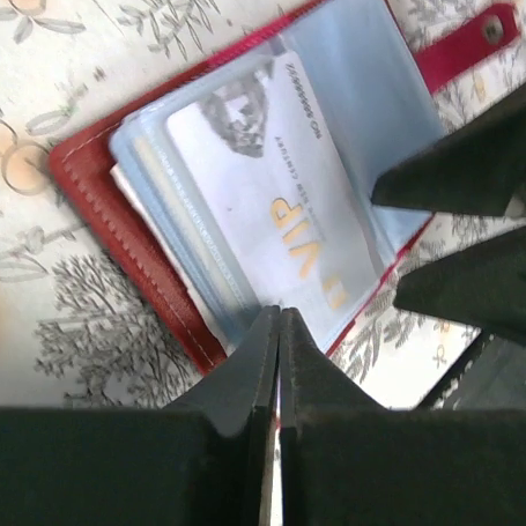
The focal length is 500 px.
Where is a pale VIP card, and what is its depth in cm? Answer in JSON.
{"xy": [250, 135], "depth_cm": 14.7}
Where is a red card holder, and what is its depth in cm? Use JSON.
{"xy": [79, 161], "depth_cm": 12.2}
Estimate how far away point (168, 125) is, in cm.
12.9
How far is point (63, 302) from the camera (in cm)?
12.1
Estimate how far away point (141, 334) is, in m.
0.134
